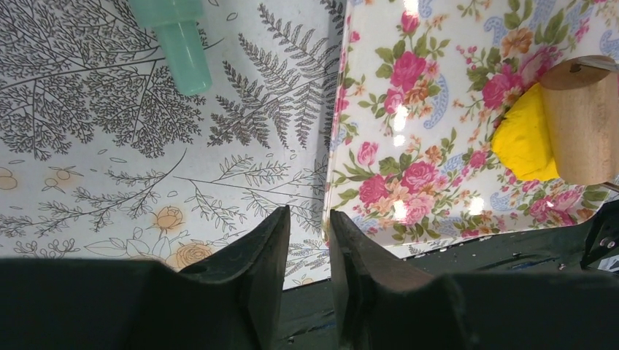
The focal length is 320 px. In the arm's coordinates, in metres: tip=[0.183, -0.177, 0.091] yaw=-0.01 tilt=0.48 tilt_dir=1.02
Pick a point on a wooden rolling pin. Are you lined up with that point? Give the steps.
Wooden rolling pin: pixel (579, 85)
Where the gripper would land: (277, 154)
Error right in the image ≈ 0.197 m
Error up in the image ≈ 0.046 m
Image right, in the arm's axes = (cos(yaw), sin(yaw)) = (cos(-0.01), sin(-0.01)) = (1.000, -0.010)
Image up, in the arm's axes = (-sin(yaw), cos(yaw)) = (0.010, 1.000)
Move = error right · image right + error up · image up = 0.197 · (1.000, -0.010) + 0.046 · (0.010, 1.000) = (0.197, 0.044) m
Target = tip + move = (0.183, -0.177) + (0.197, 0.044) = (0.380, -0.133) m
Distance to move = √(0.197² + 0.044²) = 0.202 m
Lined up (within 0.02 m)? 0.202 ≥ 0.02, so no
